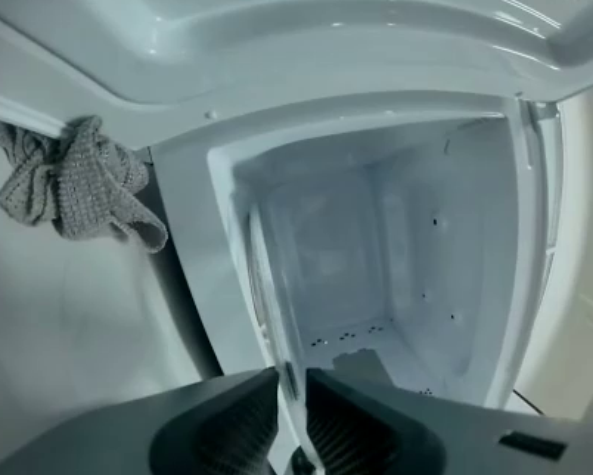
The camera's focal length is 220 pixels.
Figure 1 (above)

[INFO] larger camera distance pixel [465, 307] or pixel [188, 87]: pixel [465, 307]
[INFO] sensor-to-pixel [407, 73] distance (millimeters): 75
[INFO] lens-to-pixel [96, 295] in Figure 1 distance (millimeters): 65
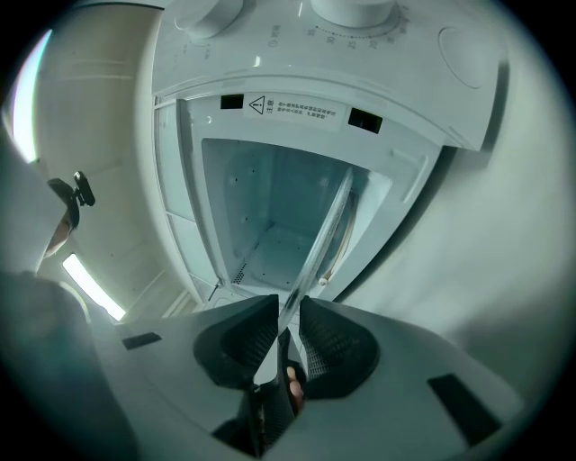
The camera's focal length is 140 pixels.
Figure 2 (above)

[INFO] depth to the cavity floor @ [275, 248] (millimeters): 391
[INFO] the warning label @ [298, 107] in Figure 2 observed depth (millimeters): 73
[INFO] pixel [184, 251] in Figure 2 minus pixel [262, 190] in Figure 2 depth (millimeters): 1283
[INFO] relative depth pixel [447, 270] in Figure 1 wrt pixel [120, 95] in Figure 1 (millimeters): 166
